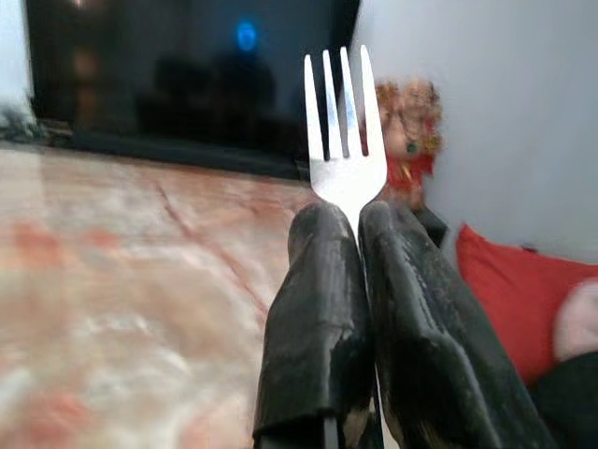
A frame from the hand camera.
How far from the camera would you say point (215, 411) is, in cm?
Its depth is about 29.2 centimetres.
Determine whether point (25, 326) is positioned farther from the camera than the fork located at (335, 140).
Yes
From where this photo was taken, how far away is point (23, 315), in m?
About 0.347 metres from the camera.
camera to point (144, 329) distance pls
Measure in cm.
Roughly 35.8 centimetres from the viewpoint.
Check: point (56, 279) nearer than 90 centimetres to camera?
Yes
